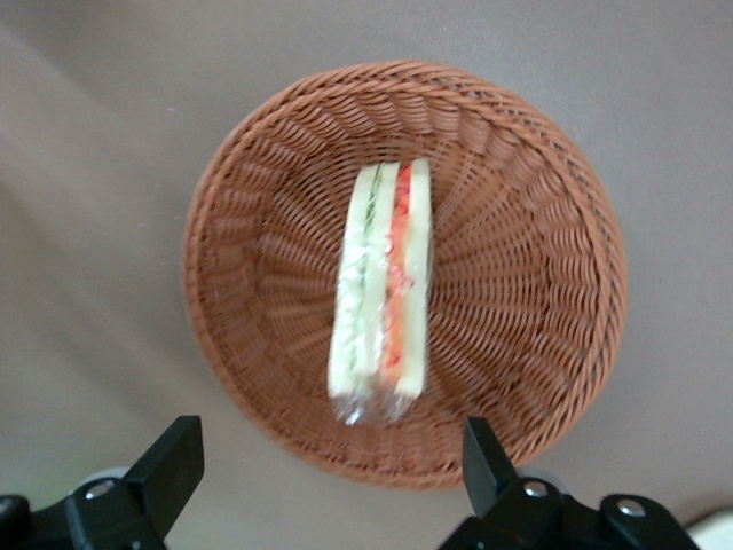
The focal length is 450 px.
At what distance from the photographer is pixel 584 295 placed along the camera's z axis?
0.278 m

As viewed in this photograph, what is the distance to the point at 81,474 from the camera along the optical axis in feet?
1.563

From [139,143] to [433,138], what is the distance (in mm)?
236

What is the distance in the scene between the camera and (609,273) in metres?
0.258

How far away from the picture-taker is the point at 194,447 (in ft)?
0.466

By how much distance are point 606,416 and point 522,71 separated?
0.858 ft

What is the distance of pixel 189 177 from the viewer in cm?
35.5

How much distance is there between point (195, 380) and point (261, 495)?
0.133 metres

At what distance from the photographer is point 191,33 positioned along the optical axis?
12.70 inches

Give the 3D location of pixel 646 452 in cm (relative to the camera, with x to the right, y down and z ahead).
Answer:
(21.6, 13.3, 34.4)

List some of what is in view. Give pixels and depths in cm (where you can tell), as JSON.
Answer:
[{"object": "round reddish-brown wicker basket", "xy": [538, 344], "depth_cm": 31.9}, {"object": "clear-wrapped triangular white-bread sandwich", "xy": [381, 287]}]

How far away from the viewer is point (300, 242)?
0.339 m

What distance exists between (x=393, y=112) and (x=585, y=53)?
0.415ft

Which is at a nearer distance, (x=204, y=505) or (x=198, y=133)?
(x=198, y=133)

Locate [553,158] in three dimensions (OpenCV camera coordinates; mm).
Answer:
(102, -68, 245)

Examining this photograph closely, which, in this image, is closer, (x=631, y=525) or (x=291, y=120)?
(x=631, y=525)

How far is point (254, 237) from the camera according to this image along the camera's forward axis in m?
0.343
